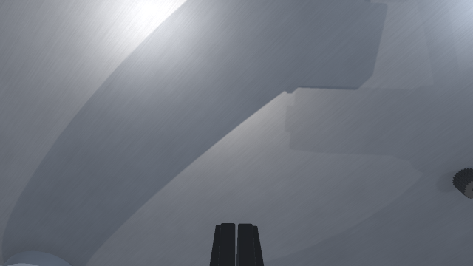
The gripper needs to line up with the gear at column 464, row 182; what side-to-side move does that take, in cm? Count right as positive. +20.5
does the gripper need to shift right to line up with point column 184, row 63 no
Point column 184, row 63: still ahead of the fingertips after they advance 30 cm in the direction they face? no
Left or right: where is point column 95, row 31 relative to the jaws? left
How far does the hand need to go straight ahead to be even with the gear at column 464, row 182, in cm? 13.2
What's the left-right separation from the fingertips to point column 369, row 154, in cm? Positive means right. +12.2
